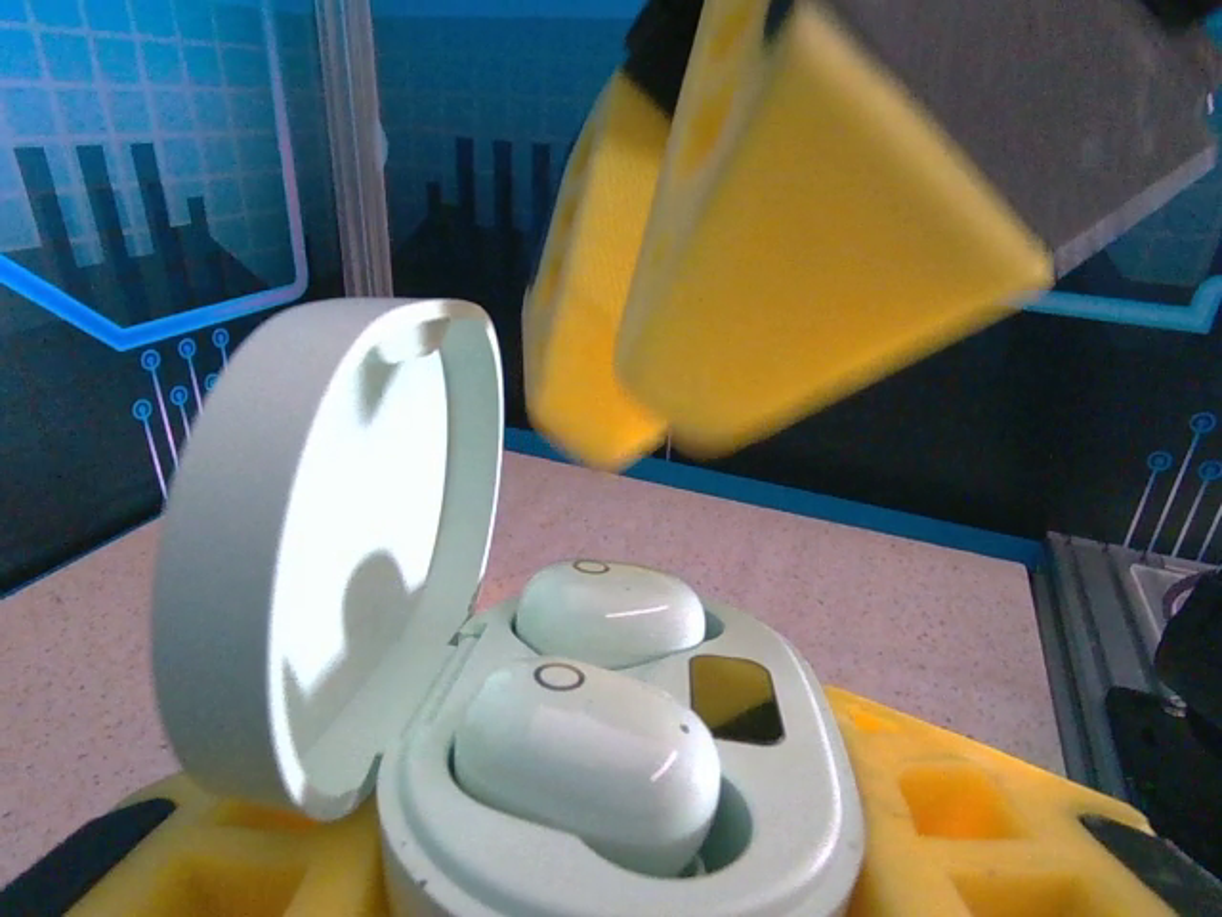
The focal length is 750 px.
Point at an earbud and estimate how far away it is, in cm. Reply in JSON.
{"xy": [569, 746], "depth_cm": 5.4}
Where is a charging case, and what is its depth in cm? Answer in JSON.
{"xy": [325, 654], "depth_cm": 6.6}
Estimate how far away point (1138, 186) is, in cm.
7.4
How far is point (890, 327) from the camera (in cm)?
7.1
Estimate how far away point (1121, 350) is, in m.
0.59
